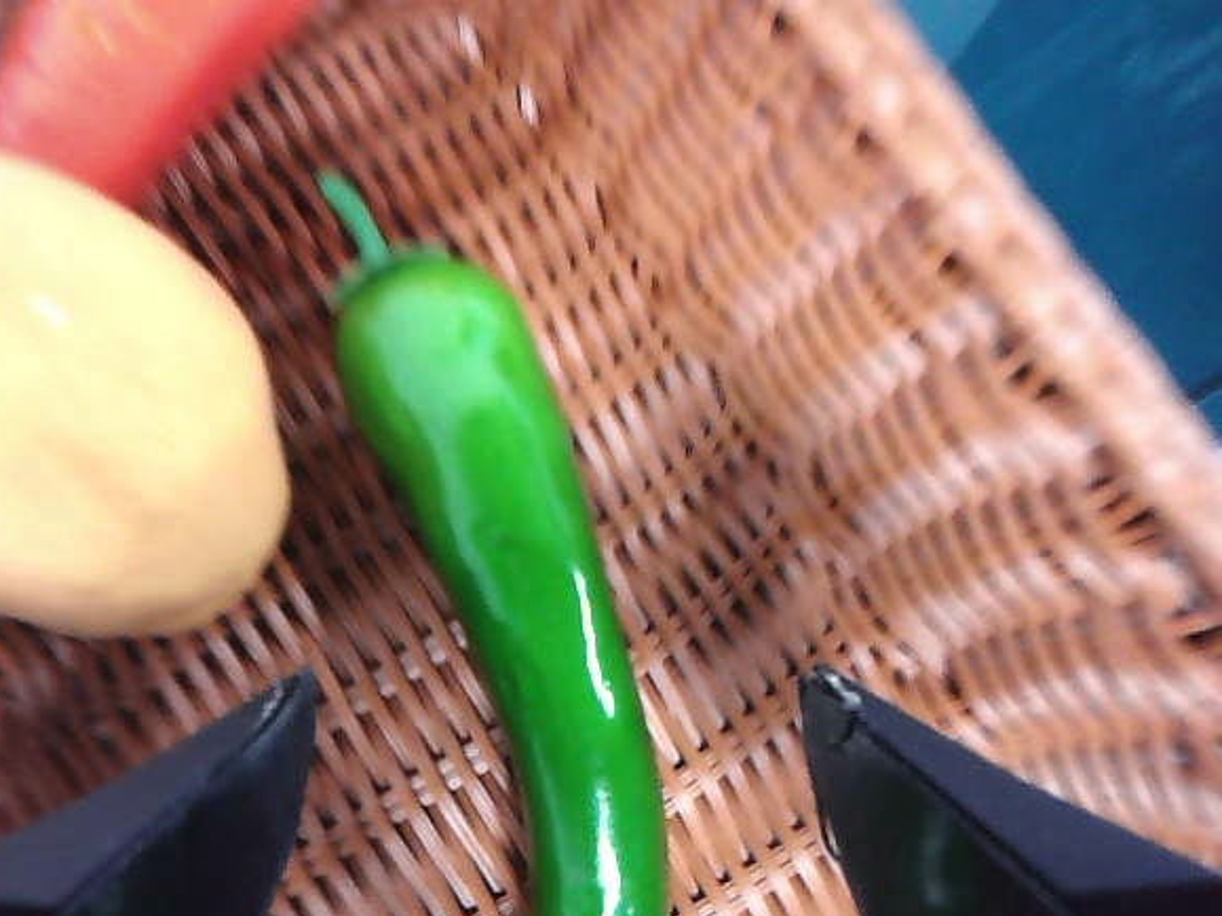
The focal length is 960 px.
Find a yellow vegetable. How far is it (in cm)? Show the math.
Pixel: (51, 404)
Edge pixels: (81, 186), (81, 636)
Size in the image = 636 - 186 = 450 px
Real size ≈ 6.2 cm
Distance from the camera = focal length · real size / size in the image = 960 · 6.2 / 450 = 13.2 cm
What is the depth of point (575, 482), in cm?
15.8
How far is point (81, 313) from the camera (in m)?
0.127
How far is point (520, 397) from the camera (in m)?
0.154
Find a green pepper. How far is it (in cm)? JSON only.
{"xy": [516, 636], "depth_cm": 15.1}
